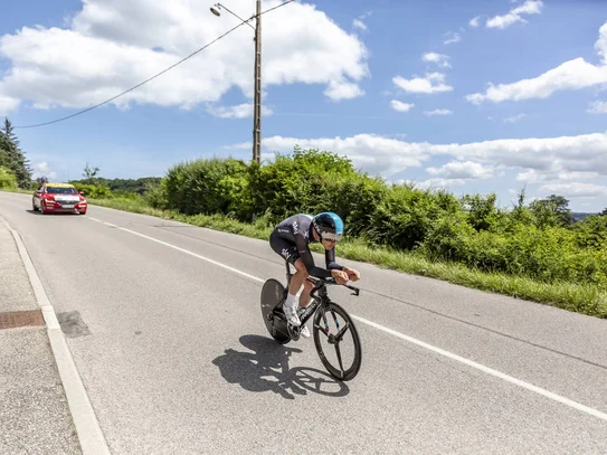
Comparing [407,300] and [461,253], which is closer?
[407,300]

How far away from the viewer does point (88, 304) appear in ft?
21.2

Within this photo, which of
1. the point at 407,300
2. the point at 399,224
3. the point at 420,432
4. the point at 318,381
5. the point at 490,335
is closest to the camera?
the point at 420,432

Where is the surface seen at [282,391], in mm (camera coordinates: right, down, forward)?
(-185, 1438, 3849)

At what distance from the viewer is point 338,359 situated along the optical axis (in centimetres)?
412

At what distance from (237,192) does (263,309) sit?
16954mm

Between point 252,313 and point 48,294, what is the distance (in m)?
3.36

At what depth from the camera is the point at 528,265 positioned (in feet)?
30.0

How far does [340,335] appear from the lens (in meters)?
4.11

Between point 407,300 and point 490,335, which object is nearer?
point 490,335

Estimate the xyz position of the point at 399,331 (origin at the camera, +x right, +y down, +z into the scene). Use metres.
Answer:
(1.20, 1.30, 5.45)

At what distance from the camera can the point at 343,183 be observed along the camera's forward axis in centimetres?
1530

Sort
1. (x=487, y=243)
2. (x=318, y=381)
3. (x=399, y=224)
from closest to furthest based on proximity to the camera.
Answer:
(x=318, y=381)
(x=487, y=243)
(x=399, y=224)

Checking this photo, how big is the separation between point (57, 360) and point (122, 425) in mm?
1502

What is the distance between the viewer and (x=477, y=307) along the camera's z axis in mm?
6646

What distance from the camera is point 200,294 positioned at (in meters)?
7.21

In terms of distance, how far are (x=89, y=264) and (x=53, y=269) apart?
0.80m

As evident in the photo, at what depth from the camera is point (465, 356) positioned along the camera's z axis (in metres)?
4.65

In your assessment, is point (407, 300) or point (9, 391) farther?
point (407, 300)

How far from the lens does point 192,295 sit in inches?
281

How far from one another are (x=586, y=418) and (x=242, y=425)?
2643 millimetres

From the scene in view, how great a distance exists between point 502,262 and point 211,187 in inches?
699

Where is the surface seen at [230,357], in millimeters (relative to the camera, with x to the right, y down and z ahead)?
(-757, 1353, 4604)
